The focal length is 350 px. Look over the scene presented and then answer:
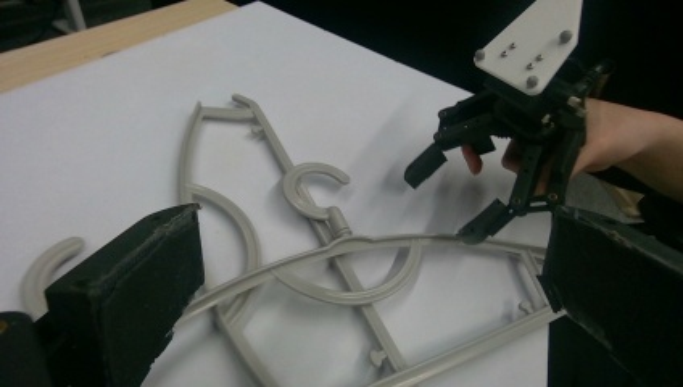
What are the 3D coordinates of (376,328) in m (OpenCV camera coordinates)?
(0.023, 0.088, 0.229)

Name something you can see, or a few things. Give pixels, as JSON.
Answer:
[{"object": "hangers", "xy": [322, 213]}]

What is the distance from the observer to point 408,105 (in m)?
0.453

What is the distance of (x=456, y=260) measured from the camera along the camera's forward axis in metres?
0.298

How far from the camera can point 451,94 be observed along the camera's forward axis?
0.498 metres

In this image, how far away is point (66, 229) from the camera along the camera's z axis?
9.46 inches

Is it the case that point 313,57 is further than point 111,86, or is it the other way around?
point 313,57

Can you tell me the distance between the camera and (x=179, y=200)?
10.47 inches

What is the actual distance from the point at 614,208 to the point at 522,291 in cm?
181.4

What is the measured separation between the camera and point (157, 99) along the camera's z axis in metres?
0.353

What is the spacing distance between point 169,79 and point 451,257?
34.3 cm

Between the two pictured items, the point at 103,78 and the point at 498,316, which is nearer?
the point at 498,316

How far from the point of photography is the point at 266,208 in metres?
0.290

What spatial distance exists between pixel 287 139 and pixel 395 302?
192 mm

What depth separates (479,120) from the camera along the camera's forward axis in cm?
28.5

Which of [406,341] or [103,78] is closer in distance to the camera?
[406,341]

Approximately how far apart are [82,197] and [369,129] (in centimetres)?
27.6

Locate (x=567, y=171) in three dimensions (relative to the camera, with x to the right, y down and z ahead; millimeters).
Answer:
(156, -15, 240)
